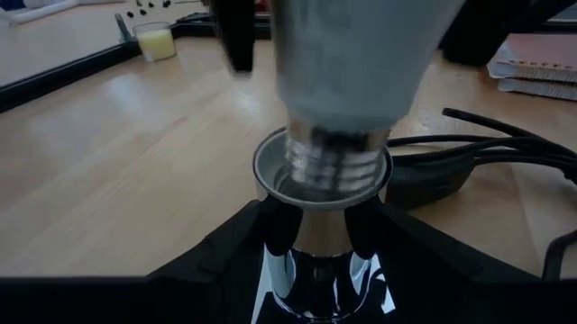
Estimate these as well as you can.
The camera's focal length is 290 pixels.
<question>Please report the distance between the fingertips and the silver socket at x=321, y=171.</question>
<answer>39 mm.</answer>
